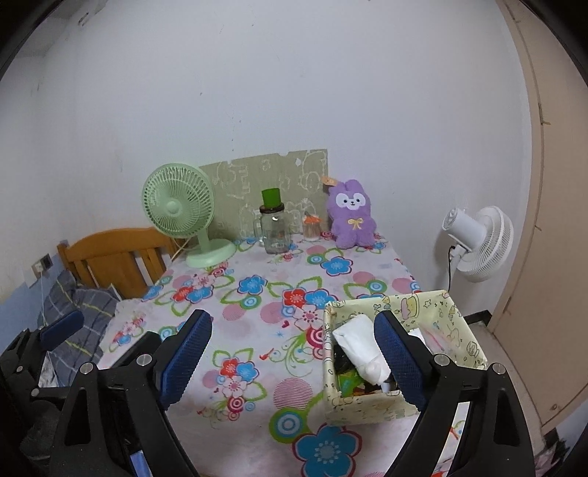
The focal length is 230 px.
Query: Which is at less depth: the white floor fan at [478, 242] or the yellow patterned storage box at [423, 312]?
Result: The yellow patterned storage box.
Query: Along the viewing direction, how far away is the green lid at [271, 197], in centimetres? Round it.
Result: 61 cm.
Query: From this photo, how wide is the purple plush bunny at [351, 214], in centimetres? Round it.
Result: 13 cm.
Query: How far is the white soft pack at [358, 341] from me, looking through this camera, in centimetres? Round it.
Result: 25 cm.
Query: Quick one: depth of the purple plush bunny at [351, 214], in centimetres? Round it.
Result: 64 cm.
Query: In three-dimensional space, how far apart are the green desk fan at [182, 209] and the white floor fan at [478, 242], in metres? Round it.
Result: 0.92 m.
